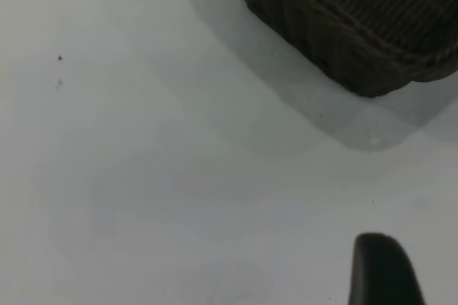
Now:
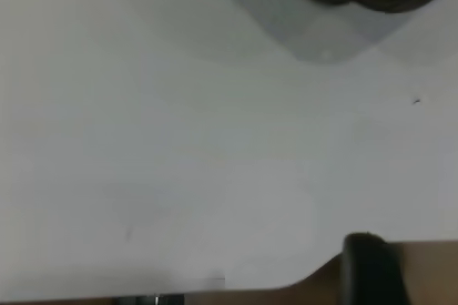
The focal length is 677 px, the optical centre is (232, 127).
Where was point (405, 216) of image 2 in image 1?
out of view
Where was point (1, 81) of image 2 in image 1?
[83, 188]
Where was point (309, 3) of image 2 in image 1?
[353, 98]
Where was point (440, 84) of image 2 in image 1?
out of view
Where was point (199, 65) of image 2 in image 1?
[257, 160]
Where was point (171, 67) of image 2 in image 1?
[232, 163]
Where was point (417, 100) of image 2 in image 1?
out of view
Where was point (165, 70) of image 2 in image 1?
[227, 166]
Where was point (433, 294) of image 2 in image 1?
out of view
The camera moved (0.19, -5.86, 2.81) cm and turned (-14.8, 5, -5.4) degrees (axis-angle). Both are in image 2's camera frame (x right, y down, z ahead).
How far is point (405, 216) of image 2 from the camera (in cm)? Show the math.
In image 1: out of view, so can't triangulate
Depth ~ 42.7 cm
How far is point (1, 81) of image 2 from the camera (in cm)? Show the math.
In image 1: (83, 188)
Lens distortion: small
With the camera's turn undone = (83, 188) rotated by (14.8, -5, 5.4) degrees = (20, -6)
Shift in y = -6 - 81 = -87 px
Pixels from centre = -6 - 127 = -133 px
Depth = (focal length * move down - pixels from centre * move ahead) / shift = (677 * (-5.86) - (-133) * 2.81) / (-87) = (-3967.22 - (-373.73)) / (-87) = -3593.49 / (-87) = 41.3 cm
